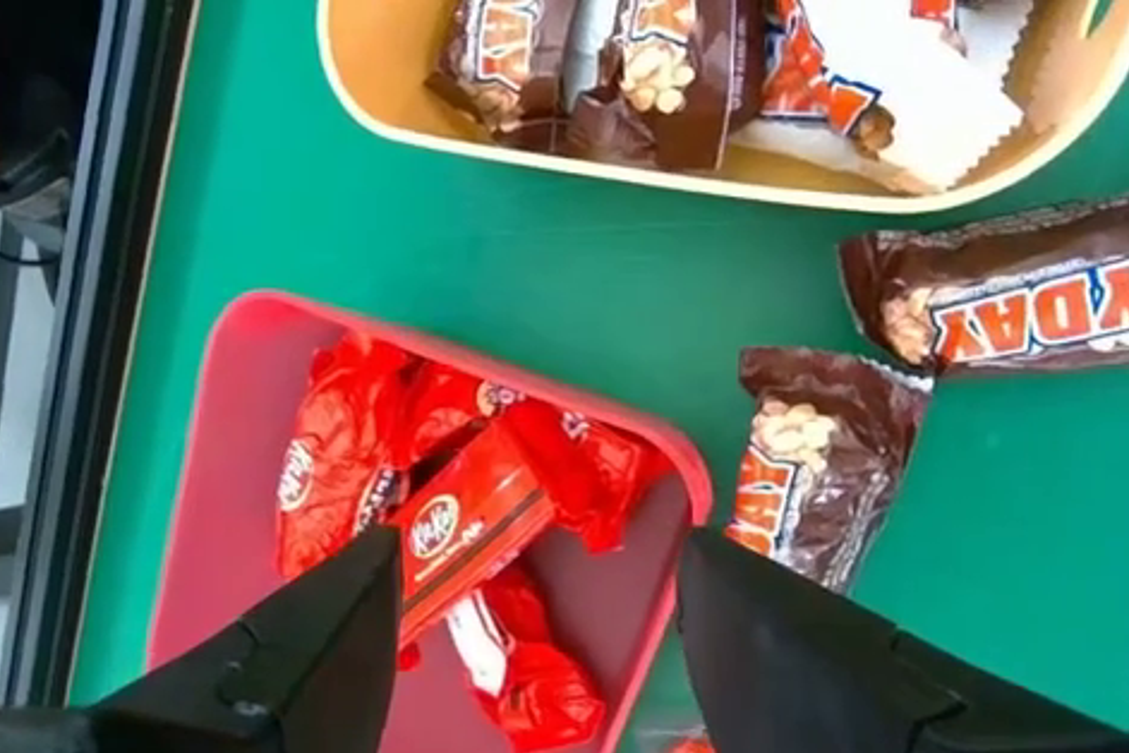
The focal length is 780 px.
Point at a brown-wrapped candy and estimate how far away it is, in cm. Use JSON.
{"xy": [674, 97], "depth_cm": 16.3}
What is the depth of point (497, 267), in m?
0.23
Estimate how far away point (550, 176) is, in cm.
22.1
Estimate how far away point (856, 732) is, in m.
0.06
